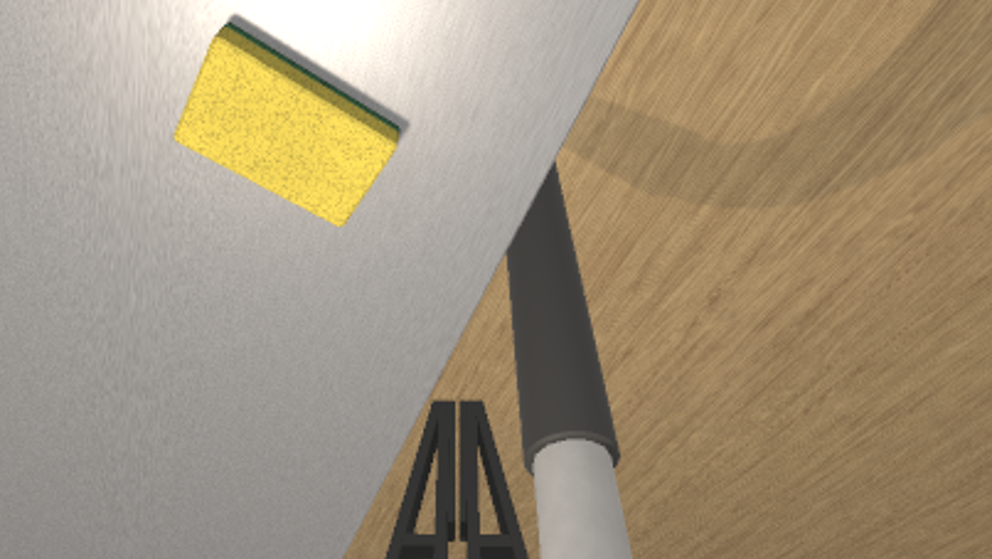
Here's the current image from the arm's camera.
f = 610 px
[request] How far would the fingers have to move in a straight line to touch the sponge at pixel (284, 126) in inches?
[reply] About 10.8 inches
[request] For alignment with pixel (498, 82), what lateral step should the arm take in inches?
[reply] Right: 0.9 inches
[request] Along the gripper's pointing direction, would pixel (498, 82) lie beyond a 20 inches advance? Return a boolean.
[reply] False
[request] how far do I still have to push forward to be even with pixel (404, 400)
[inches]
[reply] About 10.7 inches
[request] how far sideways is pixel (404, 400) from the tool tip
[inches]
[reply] Left: 1.8 inches
